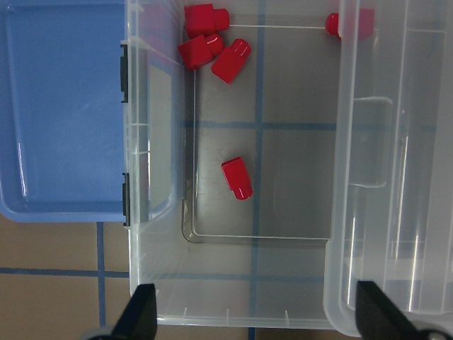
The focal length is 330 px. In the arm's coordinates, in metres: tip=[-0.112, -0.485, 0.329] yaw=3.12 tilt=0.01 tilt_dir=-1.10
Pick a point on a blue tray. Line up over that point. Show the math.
Blue tray: pixel (61, 151)
Where the gripper would land: (240, 191)
Offset right in the picture ≈ -0.260 m
Offset up in the picture ≈ 0.057 m
Picture right, in the arm's axes = (cos(yaw), sin(yaw)) = (cos(3.12), sin(3.12)) = (-1.000, 0.022)
Picture up, in the arm's axes = (-sin(yaw), cos(yaw)) = (-0.022, -1.000)
Move = offset right × picture right + offset up × picture up = -0.260 × (-1.000, 0.022) + 0.057 × (-0.022, -1.000) = (0.259, -0.063) m
Goal = tip + move = (-0.112, -0.485) + (0.259, -0.063) = (0.147, -0.548) m
Length of the move = √(0.259² + (-0.063)²) = 0.267 m
Lined up to begin with (within 0.02 m)? 0.267 ≥ 0.02, so no
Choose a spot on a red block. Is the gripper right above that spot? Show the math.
Red block: pixel (230, 61)
Where the gripper would land: (240, 191)
Offset right in the picture ≈ -0.011 m
Offset up in the picture ≈ 0.172 m
Picture right, in the arm's axes = (cos(yaw), sin(yaw)) = (cos(3.12), sin(3.12)) = (-1.000, 0.022)
Picture up, in the arm's axes = (-sin(yaw), cos(yaw)) = (-0.022, -1.000)
Move = offset right × picture right + offset up × picture up = -0.011 × (-1.000, 0.022) + 0.172 × (-0.022, -1.000) = (0.007, -0.172) m
Goal = tip + move = (-0.112, -0.485) + (0.007, -0.172) = (-0.105, -0.657) m
Length of the move = √(0.007² + (-0.172)²) = 0.172 m
Lined up (within 0.02 m)? 0.172 ≥ 0.02, so no
